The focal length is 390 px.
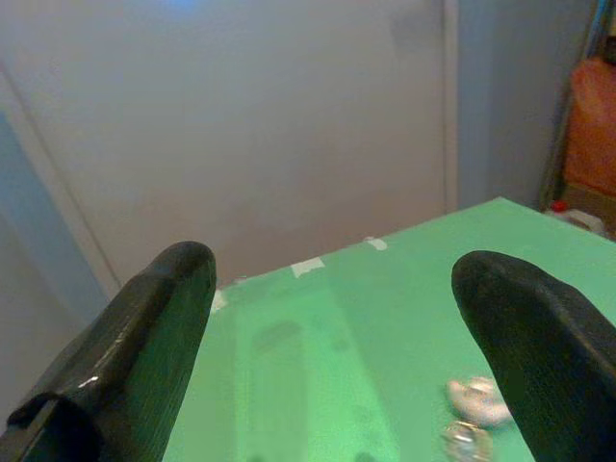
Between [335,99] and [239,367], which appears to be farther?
[335,99]

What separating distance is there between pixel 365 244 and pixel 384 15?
21.80 inches

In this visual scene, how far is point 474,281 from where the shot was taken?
9.1 cm

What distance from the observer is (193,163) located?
86.4 cm

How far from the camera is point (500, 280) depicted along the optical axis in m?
0.082

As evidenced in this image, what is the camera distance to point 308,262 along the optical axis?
585 millimetres

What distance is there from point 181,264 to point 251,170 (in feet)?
2.740

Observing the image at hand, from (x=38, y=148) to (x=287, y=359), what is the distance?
69.9 centimetres

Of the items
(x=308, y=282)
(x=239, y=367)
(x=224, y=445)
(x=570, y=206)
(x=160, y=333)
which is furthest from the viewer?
(x=570, y=206)

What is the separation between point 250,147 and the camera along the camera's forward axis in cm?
88.0

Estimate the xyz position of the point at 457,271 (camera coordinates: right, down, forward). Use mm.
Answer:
(37, 10, 99)

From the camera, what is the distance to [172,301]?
74 mm

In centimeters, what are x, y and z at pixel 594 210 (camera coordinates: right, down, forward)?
(72.9, -5.3, 99.9)

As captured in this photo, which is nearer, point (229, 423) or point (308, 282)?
point (229, 423)

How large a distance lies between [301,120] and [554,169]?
752 millimetres

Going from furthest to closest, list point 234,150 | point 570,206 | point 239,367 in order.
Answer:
point 570,206 > point 234,150 > point 239,367

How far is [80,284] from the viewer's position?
2.999ft

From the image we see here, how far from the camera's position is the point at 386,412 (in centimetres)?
33.3

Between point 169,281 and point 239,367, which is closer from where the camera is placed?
point 169,281

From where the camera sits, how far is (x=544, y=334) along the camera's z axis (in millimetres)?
70

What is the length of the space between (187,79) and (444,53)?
23.11 inches

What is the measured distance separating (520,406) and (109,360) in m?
0.075

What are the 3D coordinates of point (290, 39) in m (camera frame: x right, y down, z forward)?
(-0.041, -0.400, 0.819)
